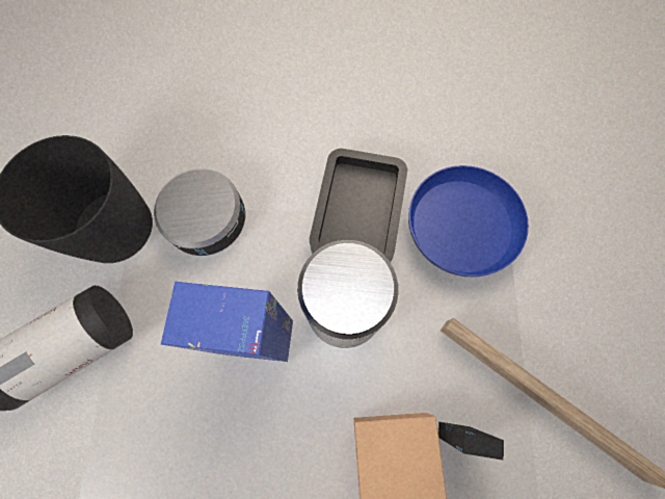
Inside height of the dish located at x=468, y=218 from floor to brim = 19 mm
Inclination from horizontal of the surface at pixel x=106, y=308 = 90°
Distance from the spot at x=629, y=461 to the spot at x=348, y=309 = 272 mm
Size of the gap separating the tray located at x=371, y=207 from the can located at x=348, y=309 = 8 mm
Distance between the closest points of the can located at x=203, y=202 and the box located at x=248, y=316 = 65 mm
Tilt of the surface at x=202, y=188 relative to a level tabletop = 0°
